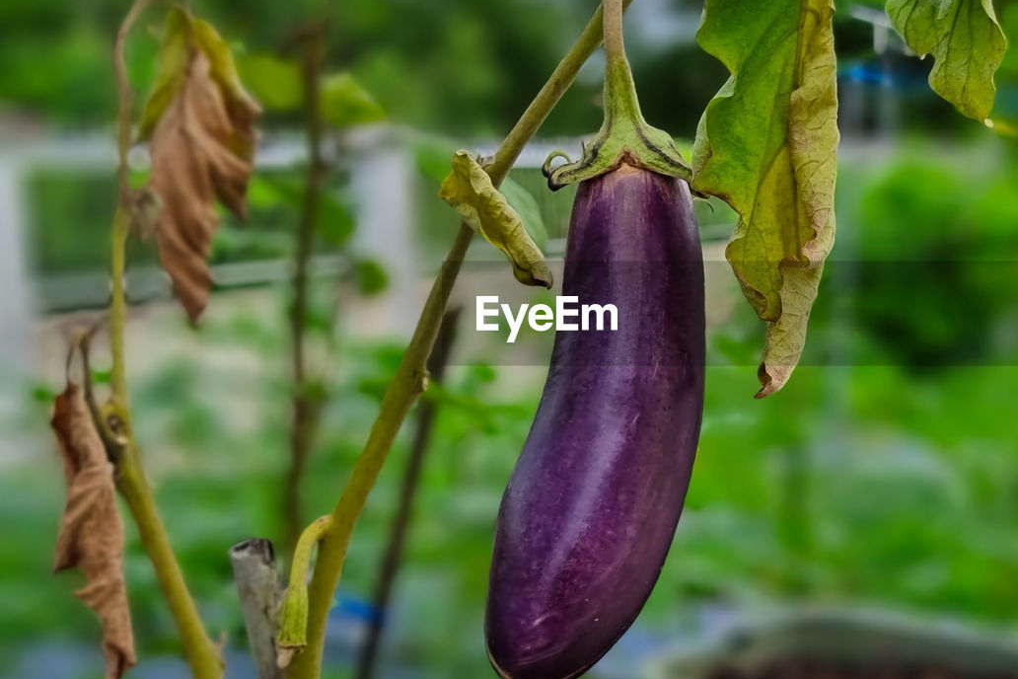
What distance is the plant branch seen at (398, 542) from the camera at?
76.4 centimeters

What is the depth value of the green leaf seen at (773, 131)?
47.9 centimeters

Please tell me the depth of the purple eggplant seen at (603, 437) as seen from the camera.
46.1 centimeters

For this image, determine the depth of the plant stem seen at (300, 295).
79.4 centimeters

